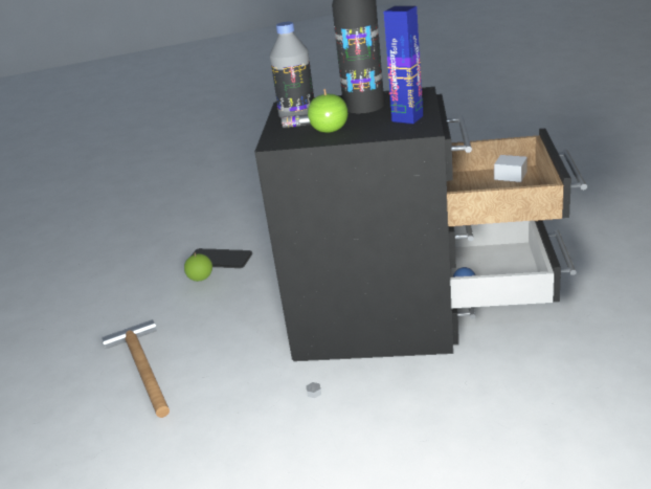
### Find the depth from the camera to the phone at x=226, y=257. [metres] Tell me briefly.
1.81 m.

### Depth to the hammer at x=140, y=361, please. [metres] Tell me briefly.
1.45 m, roughly.

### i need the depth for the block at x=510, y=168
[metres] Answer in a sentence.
That's 1.38 m.

